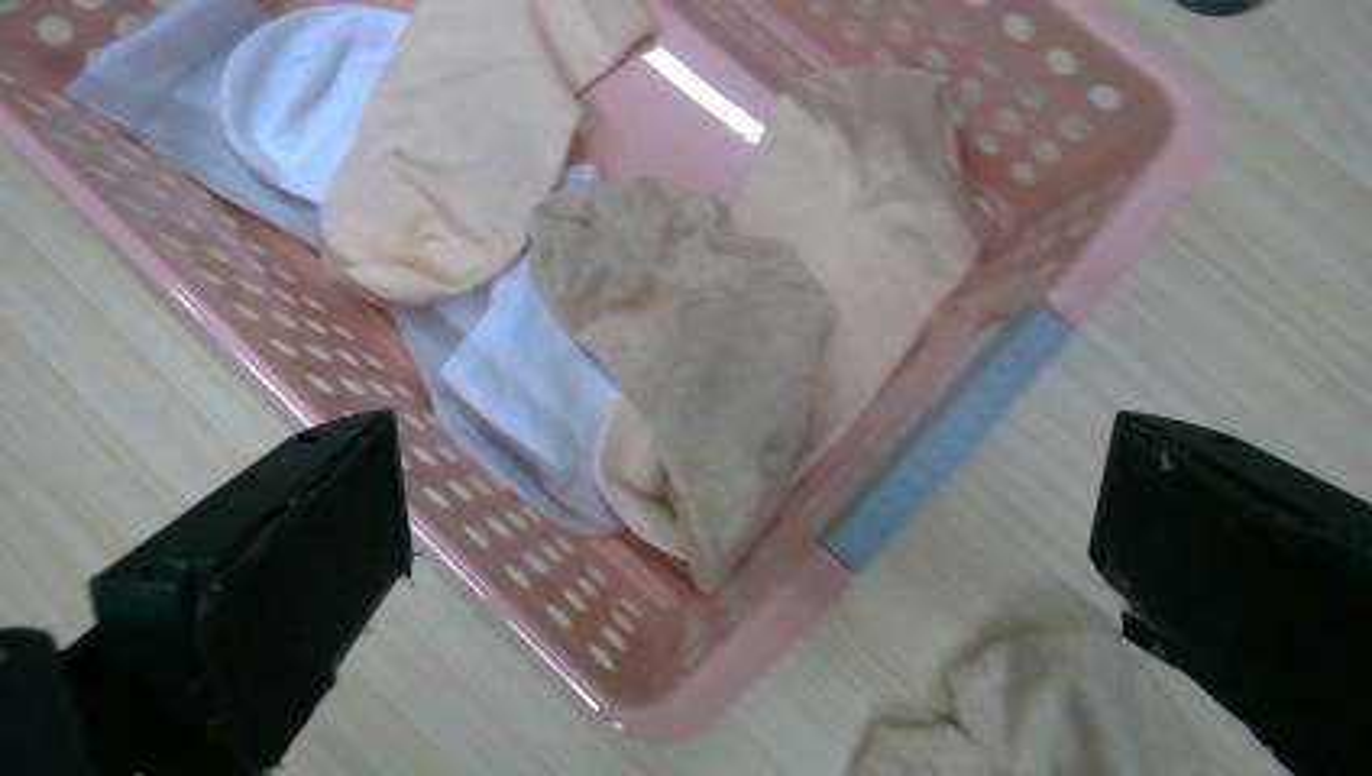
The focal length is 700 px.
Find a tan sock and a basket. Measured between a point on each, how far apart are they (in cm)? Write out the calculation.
Tan sock: at (694, 302), depth ≈ 23.1 cm
Basket: at (1082, 121), depth ≈ 19.7 cm
Offset across the image ≈ 11.9 cm
Depth offset = 23.1 − 19.7 = 3.4 cm
Total distance = √(offset across the image² + depth offset²) = √(11.9² + 3.4²) = 12.4 cm
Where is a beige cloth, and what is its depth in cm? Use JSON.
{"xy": [454, 163], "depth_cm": 24.0}
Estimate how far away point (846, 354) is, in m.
0.242
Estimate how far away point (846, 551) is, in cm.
16.6
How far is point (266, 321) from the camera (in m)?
0.198
